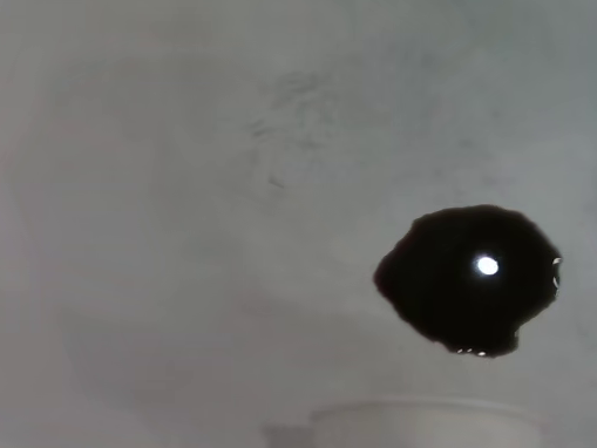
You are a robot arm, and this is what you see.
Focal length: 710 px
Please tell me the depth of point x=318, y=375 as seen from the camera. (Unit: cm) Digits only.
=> 28
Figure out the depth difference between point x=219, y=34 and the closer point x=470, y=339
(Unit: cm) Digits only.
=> 8
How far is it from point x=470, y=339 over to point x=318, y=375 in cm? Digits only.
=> 6
